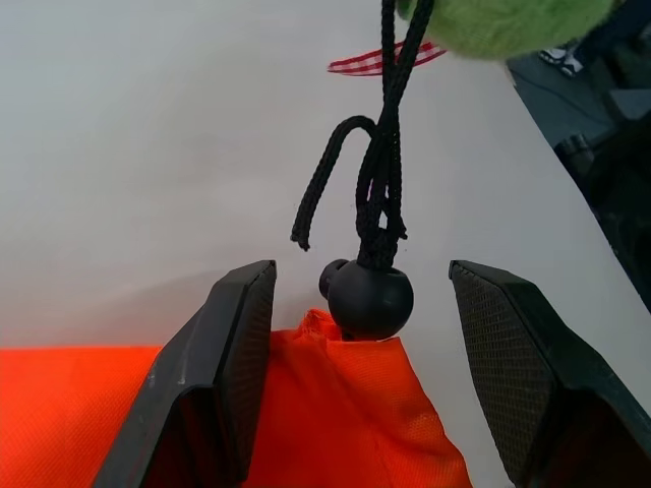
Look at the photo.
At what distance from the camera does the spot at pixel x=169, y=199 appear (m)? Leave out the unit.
0.115
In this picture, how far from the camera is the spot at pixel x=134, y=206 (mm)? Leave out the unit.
111
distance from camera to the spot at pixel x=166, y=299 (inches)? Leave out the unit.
3.9
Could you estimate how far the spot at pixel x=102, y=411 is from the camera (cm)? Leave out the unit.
7.2
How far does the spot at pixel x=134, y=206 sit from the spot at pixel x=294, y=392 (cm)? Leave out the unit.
6.6
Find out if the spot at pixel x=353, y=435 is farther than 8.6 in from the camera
No.
